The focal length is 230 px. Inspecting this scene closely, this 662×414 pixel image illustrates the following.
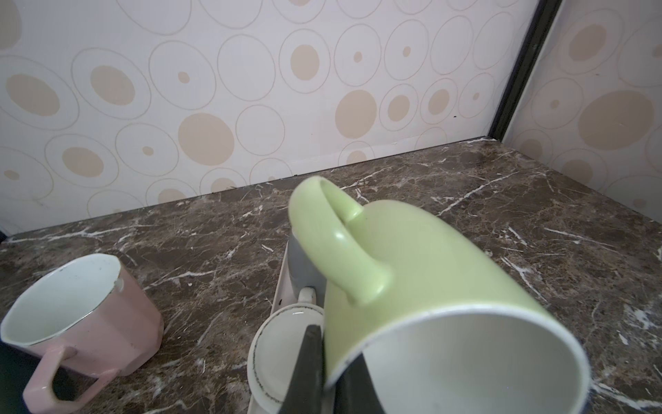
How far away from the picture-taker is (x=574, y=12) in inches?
18.92

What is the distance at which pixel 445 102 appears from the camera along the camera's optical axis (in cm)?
59.6

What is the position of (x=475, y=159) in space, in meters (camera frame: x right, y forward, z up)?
(0.353, 0.555, 0.109)

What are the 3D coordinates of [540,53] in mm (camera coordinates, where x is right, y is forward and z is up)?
(505, 548, 342)

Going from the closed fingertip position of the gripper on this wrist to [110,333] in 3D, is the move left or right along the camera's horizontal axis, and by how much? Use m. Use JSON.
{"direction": "left", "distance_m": 0.197}

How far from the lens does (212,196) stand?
0.50 meters

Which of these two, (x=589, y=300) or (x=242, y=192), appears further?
(x=242, y=192)

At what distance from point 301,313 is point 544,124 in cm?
72.2

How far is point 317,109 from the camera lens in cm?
51.7

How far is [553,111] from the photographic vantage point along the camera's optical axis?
0.55m

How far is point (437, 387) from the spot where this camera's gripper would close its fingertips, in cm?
6.3

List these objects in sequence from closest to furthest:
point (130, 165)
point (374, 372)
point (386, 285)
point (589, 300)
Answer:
point (386, 285) < point (374, 372) < point (589, 300) < point (130, 165)

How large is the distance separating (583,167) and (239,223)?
746mm

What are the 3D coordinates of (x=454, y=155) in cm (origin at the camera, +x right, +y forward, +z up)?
(31.4, 57.6, 12.0)

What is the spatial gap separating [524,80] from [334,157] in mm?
509

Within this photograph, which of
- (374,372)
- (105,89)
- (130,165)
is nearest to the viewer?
(374,372)

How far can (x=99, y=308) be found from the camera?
0.20m

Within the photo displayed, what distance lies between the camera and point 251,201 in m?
0.48

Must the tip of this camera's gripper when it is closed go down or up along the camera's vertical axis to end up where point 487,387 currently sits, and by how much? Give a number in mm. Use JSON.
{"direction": "down", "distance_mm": 21}

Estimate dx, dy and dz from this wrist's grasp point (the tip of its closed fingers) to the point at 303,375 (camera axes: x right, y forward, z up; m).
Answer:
(-0.006, -0.027, 0.006)

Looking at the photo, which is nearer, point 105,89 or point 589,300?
point 589,300

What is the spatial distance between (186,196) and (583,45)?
90.3 cm

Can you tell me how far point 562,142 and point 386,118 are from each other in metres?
0.41

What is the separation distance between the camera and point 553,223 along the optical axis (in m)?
0.39

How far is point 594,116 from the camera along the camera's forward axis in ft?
1.58

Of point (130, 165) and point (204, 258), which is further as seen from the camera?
point (130, 165)

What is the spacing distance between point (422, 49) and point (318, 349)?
604 mm
